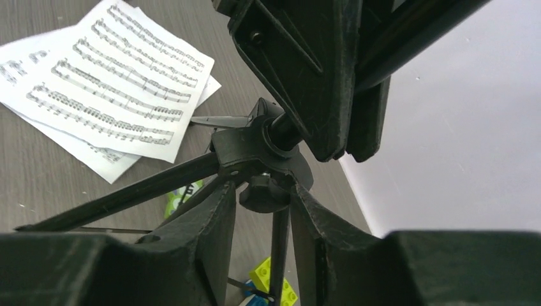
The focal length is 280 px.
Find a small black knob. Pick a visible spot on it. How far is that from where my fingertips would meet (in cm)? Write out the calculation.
Where the fingertips would meet: at (261, 189), depth ≈ 14.9 cm
Small black knob: at (265, 194), depth ≈ 15.0 cm
Ahead = object depth − fingertip depth = 15.0 − 14.9 = 0.1 cm
Right of the fingertips ≈ 0.2 cm
Down from the fingertips ≈ 0.3 cm
Distance = √(ahead² + right² + down²) = √(0.1² + 0.2² + 0.3²) = 0.4 cm
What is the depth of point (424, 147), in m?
0.557
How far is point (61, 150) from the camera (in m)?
0.331
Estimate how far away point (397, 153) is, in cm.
59.7
